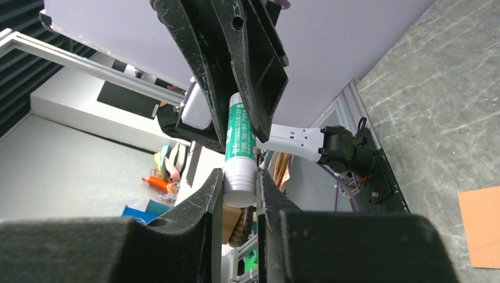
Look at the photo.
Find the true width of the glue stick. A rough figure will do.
2 centimeters
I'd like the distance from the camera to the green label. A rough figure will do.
15 centimeters
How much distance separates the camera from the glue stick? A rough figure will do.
14 centimeters
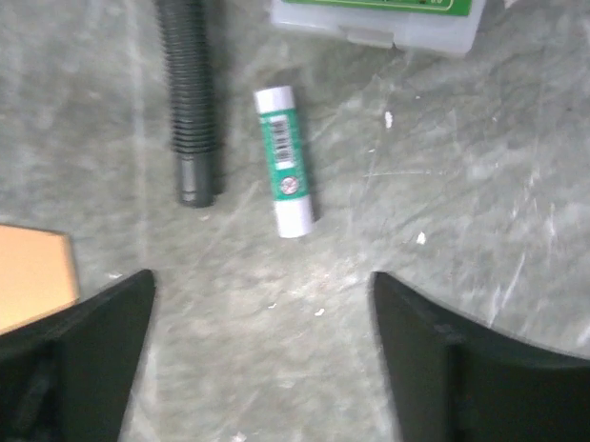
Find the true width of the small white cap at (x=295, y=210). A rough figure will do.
2 centimeters
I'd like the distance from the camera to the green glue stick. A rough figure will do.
22 centimeters
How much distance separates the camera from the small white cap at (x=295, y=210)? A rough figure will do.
23 centimeters
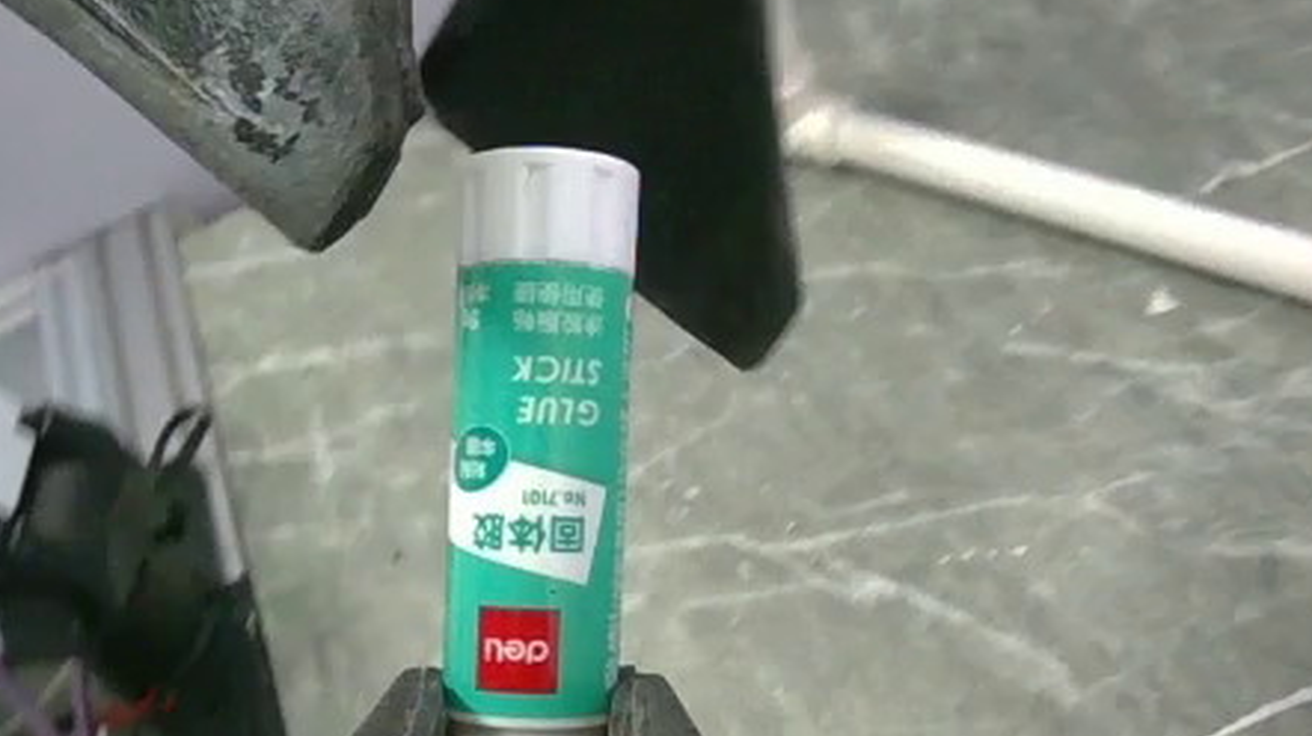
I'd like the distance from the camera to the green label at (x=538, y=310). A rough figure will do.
13 centimeters
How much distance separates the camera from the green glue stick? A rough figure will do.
13 centimeters
